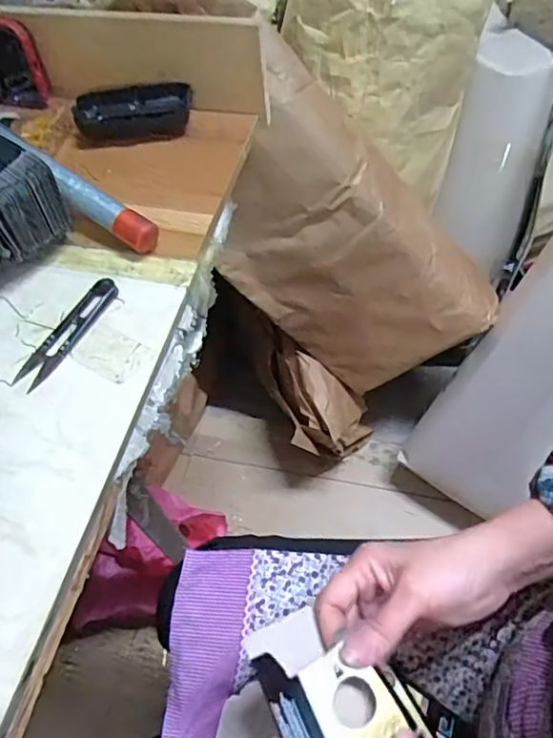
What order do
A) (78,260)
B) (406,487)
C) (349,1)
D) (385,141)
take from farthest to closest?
(406,487), (385,141), (349,1), (78,260)

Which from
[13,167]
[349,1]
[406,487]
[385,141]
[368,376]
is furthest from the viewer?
[406,487]

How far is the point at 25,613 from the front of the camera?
0.310 meters

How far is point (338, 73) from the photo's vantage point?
78.5cm

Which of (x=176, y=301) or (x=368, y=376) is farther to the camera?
(x=368, y=376)

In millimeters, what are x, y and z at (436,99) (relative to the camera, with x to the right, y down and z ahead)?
(238, -401, 837)

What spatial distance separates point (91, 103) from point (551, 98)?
73.3 cm

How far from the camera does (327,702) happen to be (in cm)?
30.7

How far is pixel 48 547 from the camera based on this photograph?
1.084 feet

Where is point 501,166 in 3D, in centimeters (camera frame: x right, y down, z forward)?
(37.6, -33.9, 94.2)

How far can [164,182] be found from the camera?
50.3cm

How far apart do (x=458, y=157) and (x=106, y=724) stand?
1.063 meters

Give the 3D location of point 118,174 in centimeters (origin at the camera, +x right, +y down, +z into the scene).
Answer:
(-14.3, -17.6, 51.0)

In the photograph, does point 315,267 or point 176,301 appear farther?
point 315,267

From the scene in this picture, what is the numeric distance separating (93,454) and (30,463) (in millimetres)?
40

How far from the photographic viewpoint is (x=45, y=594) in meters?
0.316

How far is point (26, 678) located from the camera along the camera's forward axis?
0.298 m

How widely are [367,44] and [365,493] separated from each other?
2.390 ft

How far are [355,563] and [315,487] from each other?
0.715 metres

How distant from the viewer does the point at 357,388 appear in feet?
3.137

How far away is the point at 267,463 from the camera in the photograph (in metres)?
1.082

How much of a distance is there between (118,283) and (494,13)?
88.2cm

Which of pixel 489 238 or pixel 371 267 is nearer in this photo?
pixel 371 267
